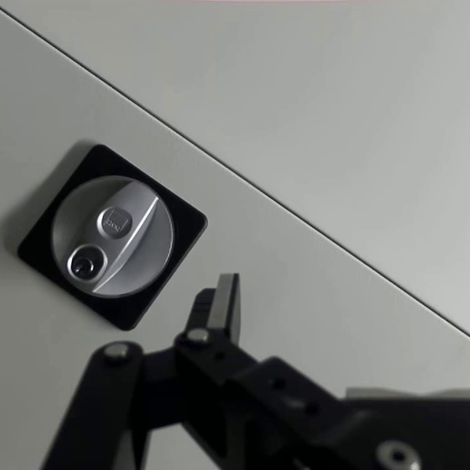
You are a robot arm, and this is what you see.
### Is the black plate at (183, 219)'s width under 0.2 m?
yes

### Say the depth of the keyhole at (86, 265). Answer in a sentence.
In camera coordinates, the keyhole at (86, 265) has a depth of 0.27 m.

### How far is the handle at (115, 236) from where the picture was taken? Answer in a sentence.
Measured from the camera, the handle at (115, 236) is 0.28 m away.

